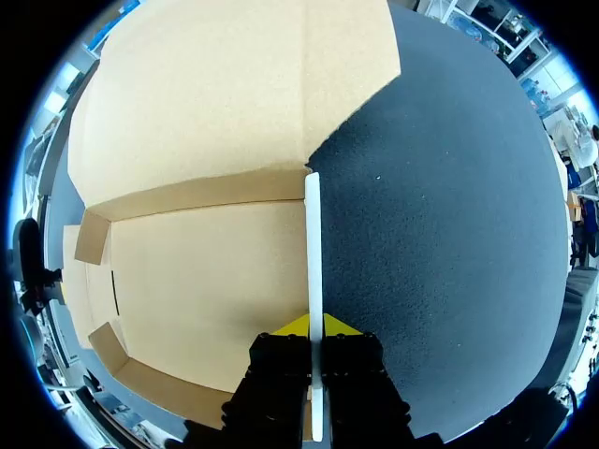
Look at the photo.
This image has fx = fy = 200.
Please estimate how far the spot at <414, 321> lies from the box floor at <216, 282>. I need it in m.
0.126 meters
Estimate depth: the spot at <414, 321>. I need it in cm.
10.8 centimeters
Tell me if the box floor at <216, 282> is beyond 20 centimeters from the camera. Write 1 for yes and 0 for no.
0
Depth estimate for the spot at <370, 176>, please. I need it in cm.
11.2 centimeters
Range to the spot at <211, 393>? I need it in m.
0.099 meters
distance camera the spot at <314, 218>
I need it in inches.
3.1 inches
